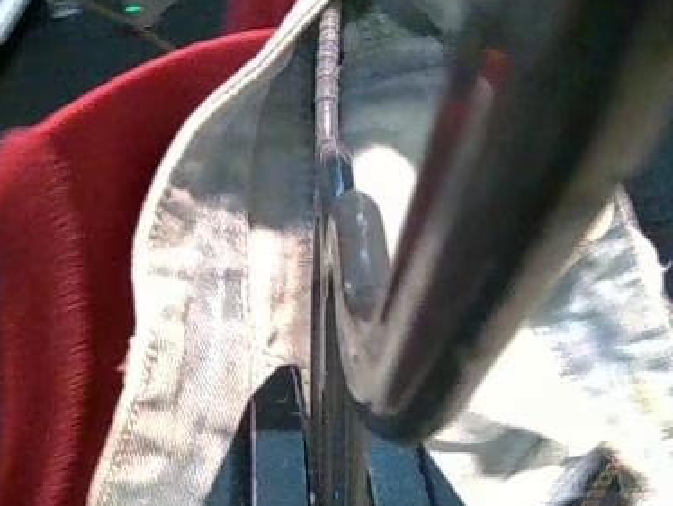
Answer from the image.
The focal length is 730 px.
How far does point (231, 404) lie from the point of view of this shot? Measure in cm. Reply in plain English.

From the lens, point (231, 404) is about 12.3 cm away.

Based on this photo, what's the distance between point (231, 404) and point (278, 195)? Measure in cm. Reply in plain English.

Between point (231, 404) and point (278, 195), the distance is 3.9 cm.

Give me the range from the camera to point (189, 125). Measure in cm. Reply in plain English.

The camera sees point (189, 125) at a depth of 12.6 cm.

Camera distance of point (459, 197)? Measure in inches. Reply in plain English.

In this image, the depth of point (459, 197) is roughly 2.5 in.

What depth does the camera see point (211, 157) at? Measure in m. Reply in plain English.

Point (211, 157) appears at a camera distance of 0.130 m.

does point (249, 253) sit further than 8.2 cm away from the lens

yep

